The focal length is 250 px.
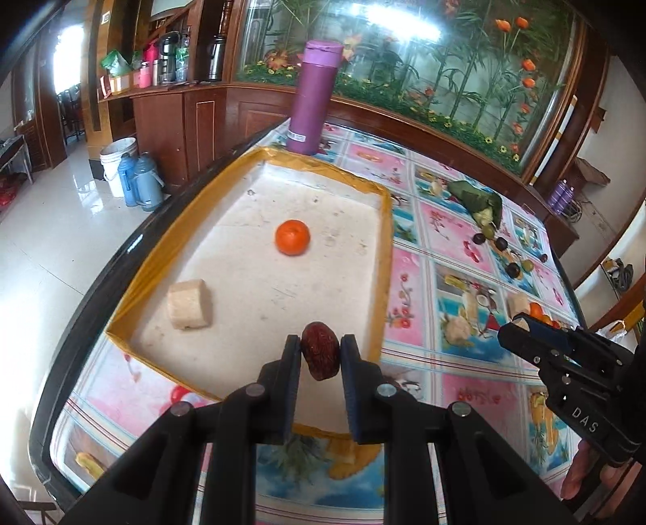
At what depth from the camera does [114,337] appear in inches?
4.76

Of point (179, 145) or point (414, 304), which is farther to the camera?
point (179, 145)

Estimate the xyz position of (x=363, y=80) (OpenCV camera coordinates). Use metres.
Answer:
(0.225, -1.010, 0.953)

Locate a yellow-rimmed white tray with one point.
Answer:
(383, 226)

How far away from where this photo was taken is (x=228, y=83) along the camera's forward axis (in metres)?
0.960

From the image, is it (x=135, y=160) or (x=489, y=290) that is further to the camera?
(x=135, y=160)

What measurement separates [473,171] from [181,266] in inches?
56.85

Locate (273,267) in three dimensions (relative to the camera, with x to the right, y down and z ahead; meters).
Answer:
(-0.044, -0.010, 0.237)

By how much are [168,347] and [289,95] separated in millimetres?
1285

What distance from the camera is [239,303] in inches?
8.09

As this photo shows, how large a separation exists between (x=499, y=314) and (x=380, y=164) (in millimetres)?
356

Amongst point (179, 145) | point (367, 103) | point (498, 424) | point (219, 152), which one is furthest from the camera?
point (219, 152)

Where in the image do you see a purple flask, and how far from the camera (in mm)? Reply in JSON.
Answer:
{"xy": [313, 96], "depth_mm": 330}

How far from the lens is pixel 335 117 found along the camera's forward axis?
3.490ft

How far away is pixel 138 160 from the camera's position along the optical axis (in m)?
1.046

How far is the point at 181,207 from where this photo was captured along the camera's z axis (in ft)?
0.864

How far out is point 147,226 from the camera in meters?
0.236

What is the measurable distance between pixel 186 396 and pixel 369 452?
14.1cm

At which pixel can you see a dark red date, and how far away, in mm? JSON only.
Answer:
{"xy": [321, 353], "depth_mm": 113}

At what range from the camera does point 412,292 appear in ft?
0.849
